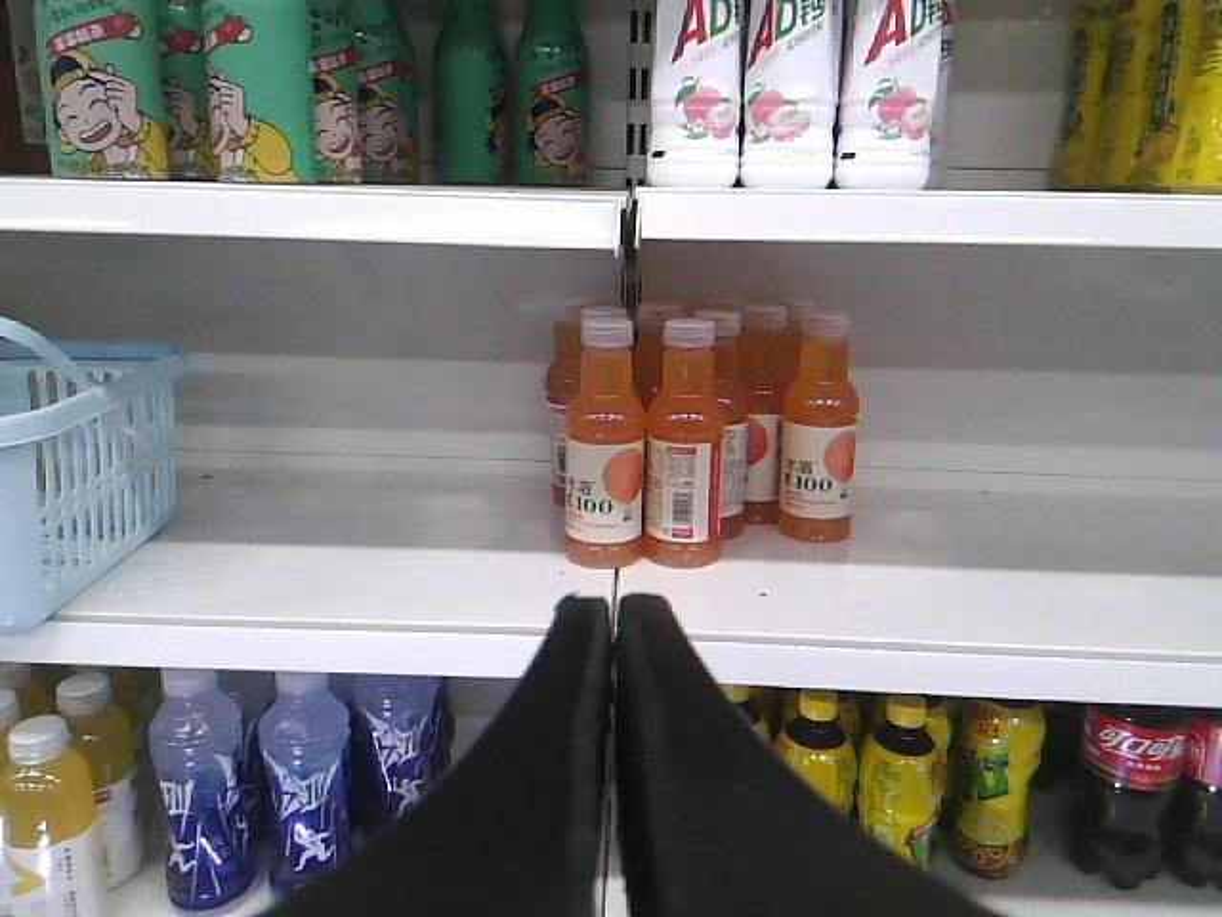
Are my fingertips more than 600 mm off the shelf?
no
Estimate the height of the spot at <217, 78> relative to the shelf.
359 mm
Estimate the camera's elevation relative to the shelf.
321 mm
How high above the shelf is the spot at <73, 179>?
298 mm
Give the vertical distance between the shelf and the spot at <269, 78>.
360 mm
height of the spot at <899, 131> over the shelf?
335 mm
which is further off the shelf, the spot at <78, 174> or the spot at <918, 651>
the spot at <78, 174>
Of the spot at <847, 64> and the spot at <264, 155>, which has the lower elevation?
the spot at <264, 155>
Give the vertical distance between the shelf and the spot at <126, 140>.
321 mm
